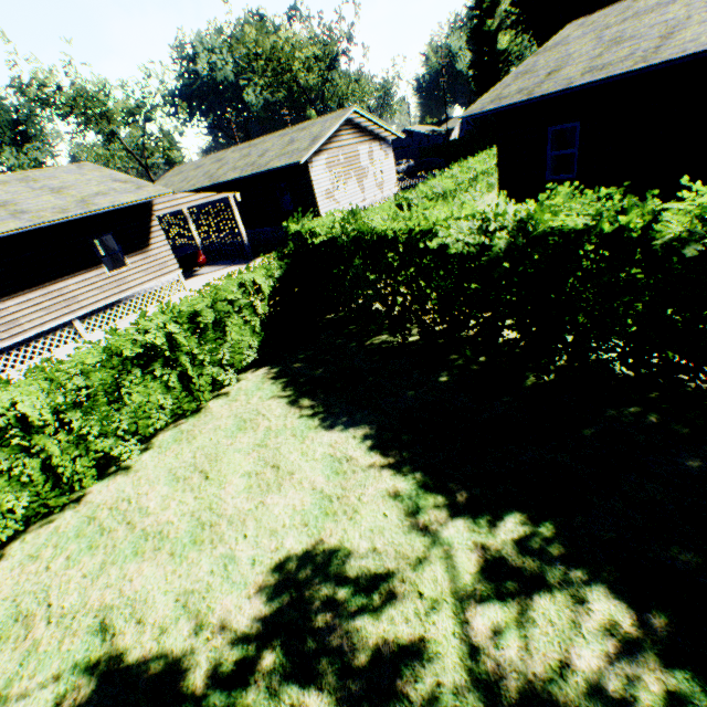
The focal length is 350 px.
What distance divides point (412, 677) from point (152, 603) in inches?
128

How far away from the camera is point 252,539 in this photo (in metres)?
4.87

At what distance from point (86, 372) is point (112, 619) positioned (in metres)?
3.72

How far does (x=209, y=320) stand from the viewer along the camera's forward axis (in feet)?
25.7

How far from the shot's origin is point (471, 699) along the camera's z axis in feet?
10.0

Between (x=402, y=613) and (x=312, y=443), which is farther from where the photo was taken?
(x=312, y=443)

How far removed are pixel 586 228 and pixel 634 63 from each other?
25.3 feet

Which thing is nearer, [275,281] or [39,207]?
[275,281]

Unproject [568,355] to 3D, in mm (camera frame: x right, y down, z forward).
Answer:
(3350, 26, 5512)

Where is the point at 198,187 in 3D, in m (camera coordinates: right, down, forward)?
(-10.85, -11.62, 24.70)

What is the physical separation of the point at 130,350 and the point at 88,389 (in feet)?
3.06

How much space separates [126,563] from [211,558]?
132cm

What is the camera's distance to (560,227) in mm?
4805

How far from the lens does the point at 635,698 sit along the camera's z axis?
285cm

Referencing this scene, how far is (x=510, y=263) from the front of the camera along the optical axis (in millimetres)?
5344

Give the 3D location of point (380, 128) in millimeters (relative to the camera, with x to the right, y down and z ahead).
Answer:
(1974, -16395, 25781)

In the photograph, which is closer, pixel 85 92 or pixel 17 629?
pixel 17 629

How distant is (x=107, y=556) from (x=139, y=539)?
446 mm

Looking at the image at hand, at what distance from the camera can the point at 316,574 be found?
168 inches

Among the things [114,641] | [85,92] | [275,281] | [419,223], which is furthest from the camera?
[85,92]

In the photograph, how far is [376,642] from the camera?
355 cm

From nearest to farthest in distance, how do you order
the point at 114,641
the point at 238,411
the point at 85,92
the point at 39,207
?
the point at 114,641, the point at 238,411, the point at 39,207, the point at 85,92

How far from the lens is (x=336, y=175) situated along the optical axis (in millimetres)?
30891
